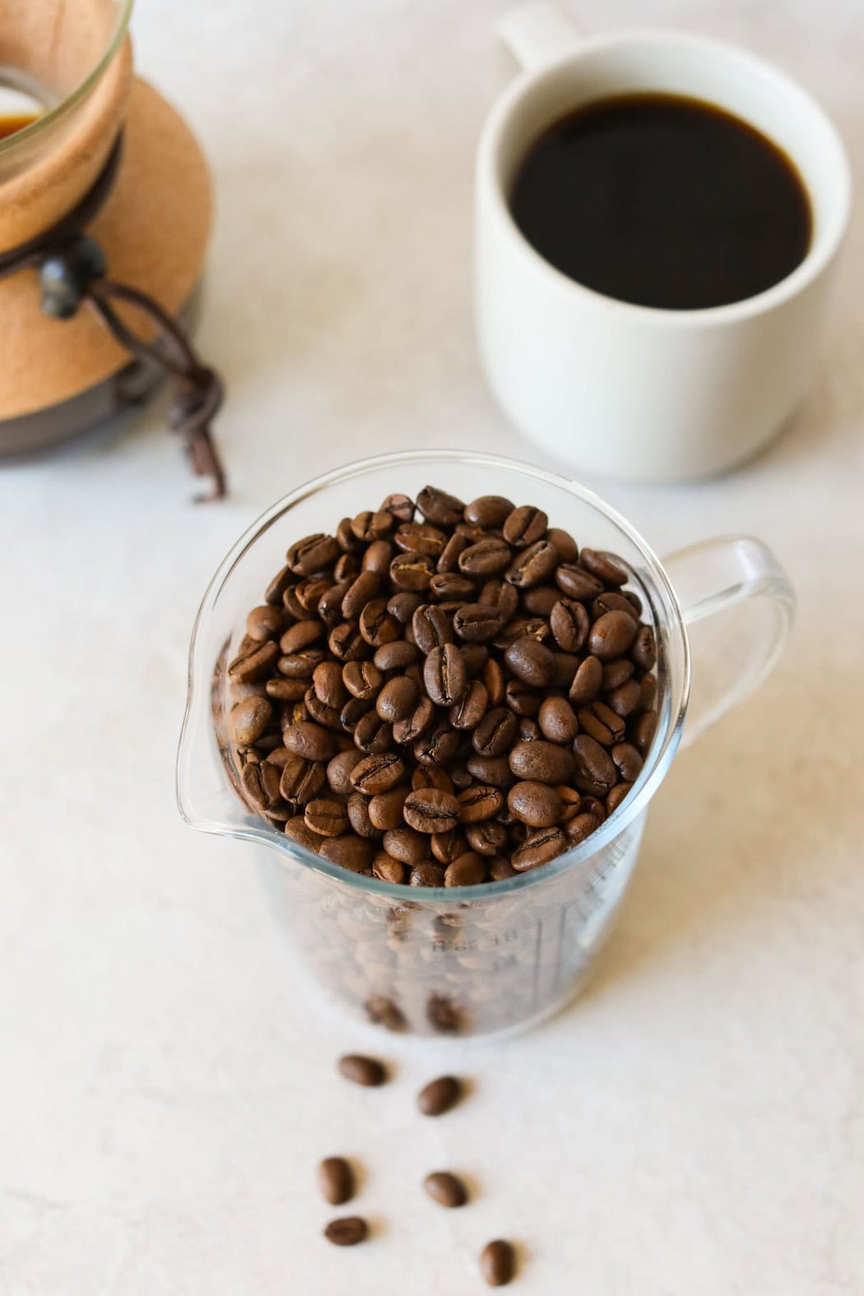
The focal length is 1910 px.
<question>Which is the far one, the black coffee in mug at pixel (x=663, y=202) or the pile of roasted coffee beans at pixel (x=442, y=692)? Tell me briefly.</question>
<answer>The black coffee in mug is further away.</answer>
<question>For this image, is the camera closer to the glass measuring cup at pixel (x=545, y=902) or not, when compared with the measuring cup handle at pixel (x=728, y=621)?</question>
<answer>yes</answer>
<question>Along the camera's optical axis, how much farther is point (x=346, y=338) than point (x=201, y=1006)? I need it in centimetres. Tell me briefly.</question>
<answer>By about 7.0 cm.</answer>
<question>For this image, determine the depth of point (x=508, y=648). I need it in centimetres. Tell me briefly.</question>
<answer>It's 36.2 cm away.</answer>
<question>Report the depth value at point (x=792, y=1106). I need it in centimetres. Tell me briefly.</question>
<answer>Somewhere near 41.2 cm.</answer>
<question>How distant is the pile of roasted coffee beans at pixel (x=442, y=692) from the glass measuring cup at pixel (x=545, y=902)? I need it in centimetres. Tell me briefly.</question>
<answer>About 4.7 cm, straight-line.</answer>
